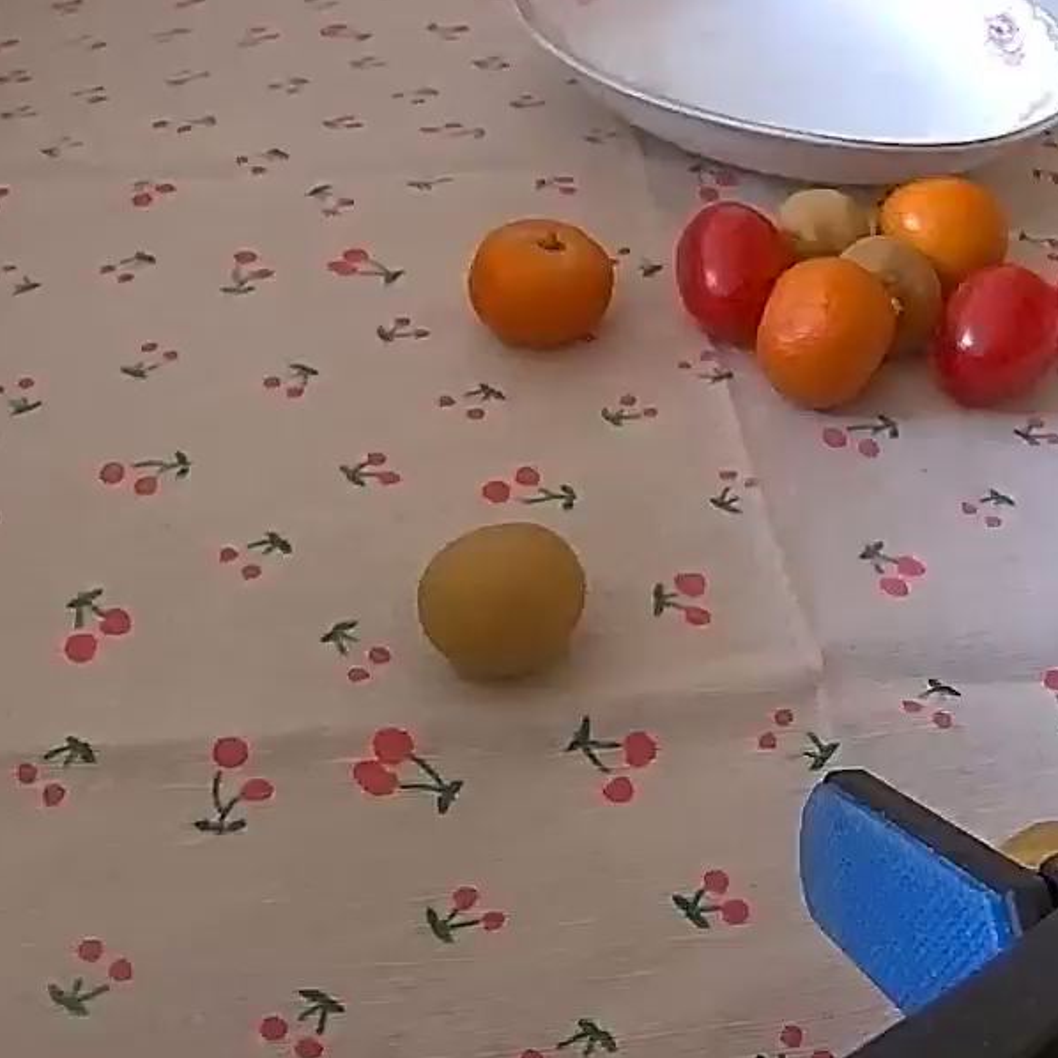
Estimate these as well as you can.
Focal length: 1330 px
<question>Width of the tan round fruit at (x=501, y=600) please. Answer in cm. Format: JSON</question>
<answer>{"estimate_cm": 3.1}</answer>
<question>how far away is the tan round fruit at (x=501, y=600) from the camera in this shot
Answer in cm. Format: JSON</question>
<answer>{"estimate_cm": 23.3}</answer>
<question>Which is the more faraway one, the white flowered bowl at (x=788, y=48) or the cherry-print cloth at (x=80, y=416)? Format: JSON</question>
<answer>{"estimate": "white flowered bowl"}</answer>
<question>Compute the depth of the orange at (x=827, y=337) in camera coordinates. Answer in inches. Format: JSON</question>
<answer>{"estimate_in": 11.1}</answer>
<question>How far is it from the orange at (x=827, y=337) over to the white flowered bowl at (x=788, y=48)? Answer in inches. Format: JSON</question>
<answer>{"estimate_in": 7.6}</answer>
